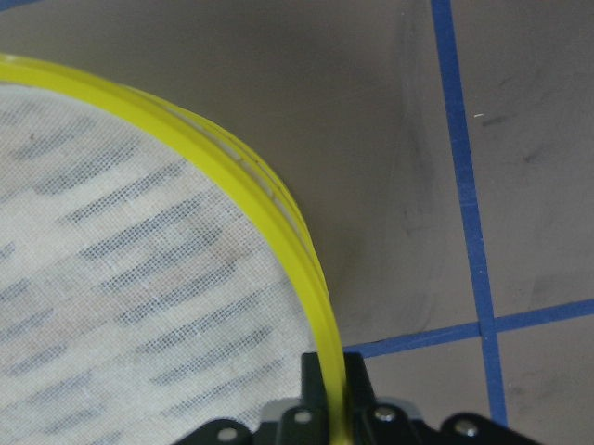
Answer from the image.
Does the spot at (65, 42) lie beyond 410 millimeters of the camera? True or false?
False
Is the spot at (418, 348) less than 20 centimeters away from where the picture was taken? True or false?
False
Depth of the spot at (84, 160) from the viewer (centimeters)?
14.7 centimeters
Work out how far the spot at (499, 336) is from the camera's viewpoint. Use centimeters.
25.8 centimeters
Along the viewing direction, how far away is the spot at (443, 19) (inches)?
8.8 inches
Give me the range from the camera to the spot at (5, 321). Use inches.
6.3 inches
